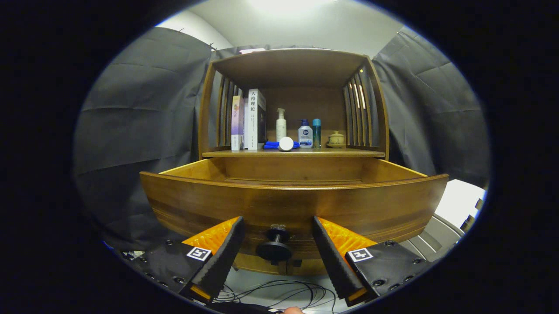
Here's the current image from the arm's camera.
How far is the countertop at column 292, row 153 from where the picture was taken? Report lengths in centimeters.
35.8 cm
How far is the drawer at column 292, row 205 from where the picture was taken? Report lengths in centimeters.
14.0 cm
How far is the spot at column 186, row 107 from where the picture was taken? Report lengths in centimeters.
76.9 cm
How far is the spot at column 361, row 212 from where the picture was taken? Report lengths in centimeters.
13.7 cm
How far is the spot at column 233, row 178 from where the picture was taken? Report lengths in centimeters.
49.1 cm
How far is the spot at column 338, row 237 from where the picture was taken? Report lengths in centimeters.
9.7 cm
